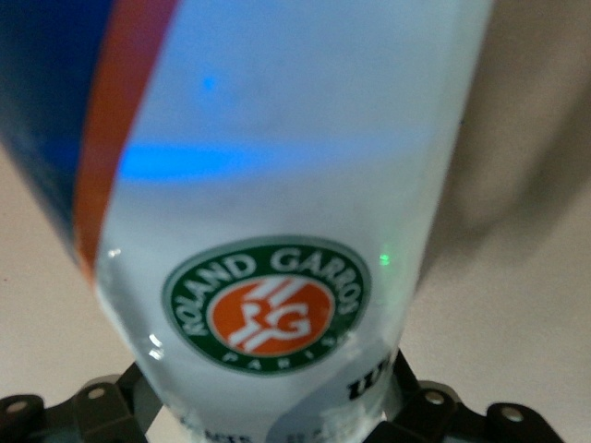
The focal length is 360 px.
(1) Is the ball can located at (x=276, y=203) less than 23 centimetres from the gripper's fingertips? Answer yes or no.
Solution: Yes.
